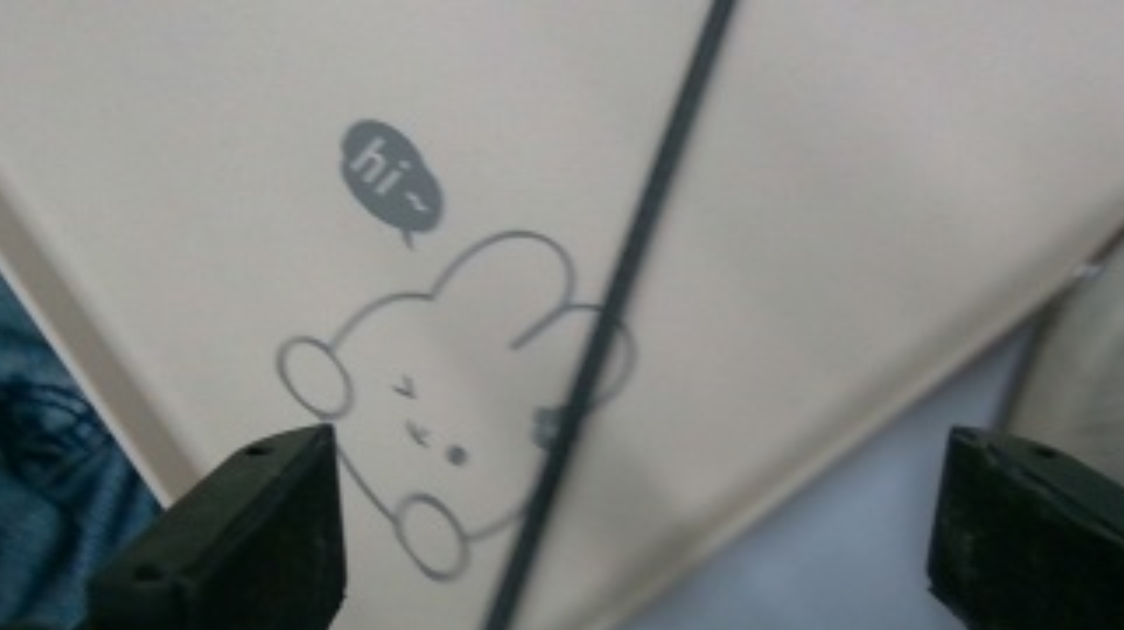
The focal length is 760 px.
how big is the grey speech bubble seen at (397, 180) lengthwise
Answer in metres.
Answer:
Around 0.032 metres, longest side.
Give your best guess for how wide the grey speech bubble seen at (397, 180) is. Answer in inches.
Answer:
It's about 0.7 inches across.
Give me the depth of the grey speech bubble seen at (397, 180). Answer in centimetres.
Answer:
It's about 18.1 centimetres away.
